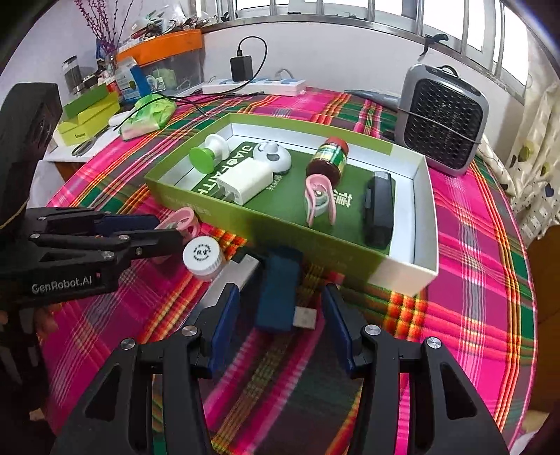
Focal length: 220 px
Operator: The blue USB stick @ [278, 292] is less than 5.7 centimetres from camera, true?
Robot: Nope
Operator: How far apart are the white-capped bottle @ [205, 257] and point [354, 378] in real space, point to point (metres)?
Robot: 0.108 metres
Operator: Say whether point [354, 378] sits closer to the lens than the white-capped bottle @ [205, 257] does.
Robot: Yep
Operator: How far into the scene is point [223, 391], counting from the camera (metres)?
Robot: 0.097 metres
